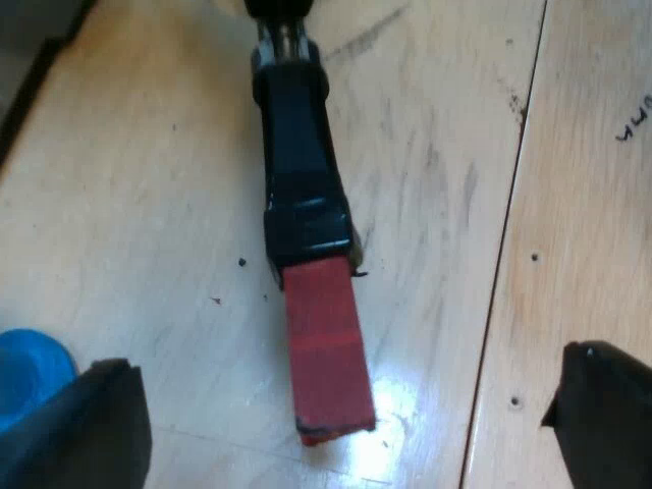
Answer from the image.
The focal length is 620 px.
Quick one: depth of point (489, 126)?
Answer:
0.325 m
Quick one: depth of point (467, 341)?
Answer:
0.283 m
Quick one: depth of point (70, 196)?
Answer:
0.307 m
Quick one: depth of point (217, 374)?
Answer:
0.275 m
